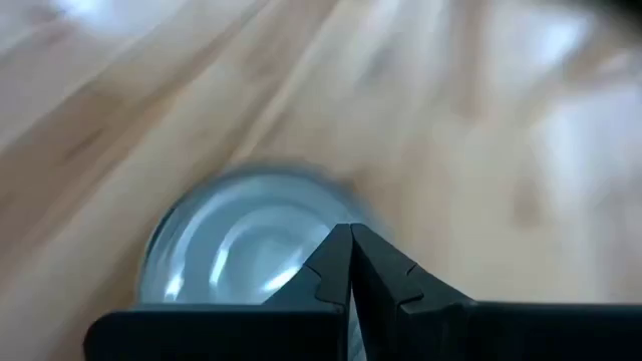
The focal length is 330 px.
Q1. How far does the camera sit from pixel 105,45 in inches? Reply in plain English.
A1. Estimated at 7.3 inches.

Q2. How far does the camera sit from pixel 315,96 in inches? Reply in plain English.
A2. Estimated at 8.1 inches.

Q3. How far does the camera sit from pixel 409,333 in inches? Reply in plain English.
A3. Estimated at 2.1 inches.

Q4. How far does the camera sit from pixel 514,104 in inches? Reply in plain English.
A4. Estimated at 10.1 inches.

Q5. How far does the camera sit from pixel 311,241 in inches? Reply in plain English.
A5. Estimated at 5.9 inches.

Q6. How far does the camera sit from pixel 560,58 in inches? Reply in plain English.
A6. Estimated at 12.6 inches.

